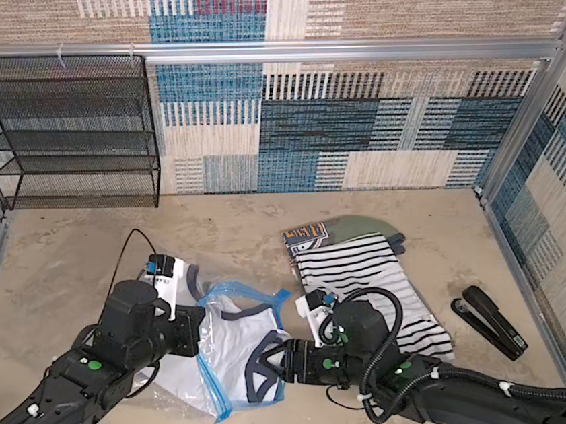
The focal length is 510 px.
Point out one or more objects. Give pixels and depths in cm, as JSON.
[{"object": "green folded garment", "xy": [333, 230], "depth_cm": 112.3}, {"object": "black wire mesh shelf", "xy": [47, 131], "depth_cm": 111.8}, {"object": "black stapler", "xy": [474, 305], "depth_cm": 98.7}]
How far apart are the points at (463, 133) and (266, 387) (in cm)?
73.2
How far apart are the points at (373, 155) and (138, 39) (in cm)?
58.8
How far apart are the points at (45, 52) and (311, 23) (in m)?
0.491
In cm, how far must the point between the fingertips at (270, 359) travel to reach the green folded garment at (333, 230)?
38.1
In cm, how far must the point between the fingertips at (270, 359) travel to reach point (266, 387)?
5.2
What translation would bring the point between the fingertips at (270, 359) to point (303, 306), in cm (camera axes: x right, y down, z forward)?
5.1, -9.3, -3.8
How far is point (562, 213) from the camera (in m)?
1.005
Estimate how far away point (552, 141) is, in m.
1.024
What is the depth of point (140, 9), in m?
0.909
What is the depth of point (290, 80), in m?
1.037
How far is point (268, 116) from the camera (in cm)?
110.5
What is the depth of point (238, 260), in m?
1.117
